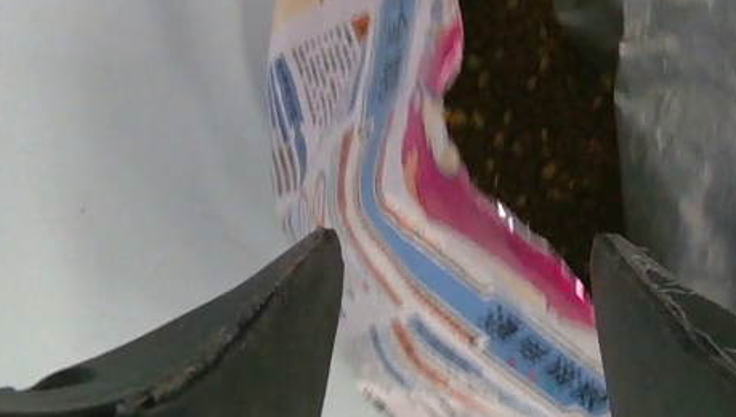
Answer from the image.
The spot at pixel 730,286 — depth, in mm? 231 millimetres
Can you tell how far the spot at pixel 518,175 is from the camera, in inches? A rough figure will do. 15 inches
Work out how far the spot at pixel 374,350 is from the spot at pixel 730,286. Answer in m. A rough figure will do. 0.15 metres
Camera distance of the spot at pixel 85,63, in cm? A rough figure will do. 50 centimetres
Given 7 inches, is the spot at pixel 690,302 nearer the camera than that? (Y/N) Y
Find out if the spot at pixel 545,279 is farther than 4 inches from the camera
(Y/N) Y
